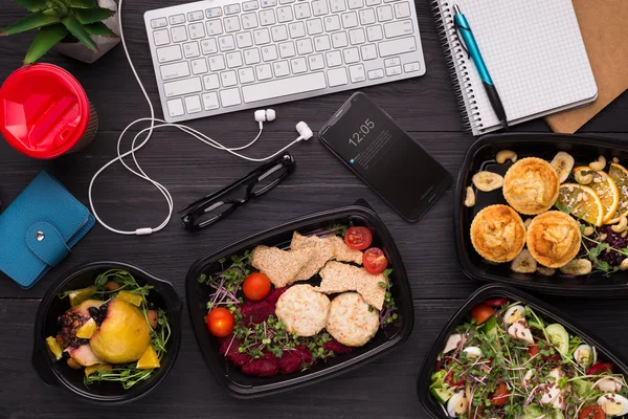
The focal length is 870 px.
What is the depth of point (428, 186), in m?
0.938
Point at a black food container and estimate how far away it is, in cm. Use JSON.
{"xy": [326, 367], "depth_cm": 89.9}
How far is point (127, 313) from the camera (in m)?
0.869
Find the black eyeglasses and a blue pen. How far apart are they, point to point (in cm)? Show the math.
Black eyeglasses: at (226, 194), depth ≈ 94.0 cm
Blue pen: at (479, 64), depth ≈ 91.2 cm
Gap across the image ≈ 29.9 cm
Depth gap = 94.0 - 91.2 = 2.8 cm
Straight-line distance = √(gap across the image² + depth gap²) = √(29.9² + 2.8²) = 30.0 cm
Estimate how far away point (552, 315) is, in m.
0.872
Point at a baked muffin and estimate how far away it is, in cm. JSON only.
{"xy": [498, 234], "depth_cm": 89.4}
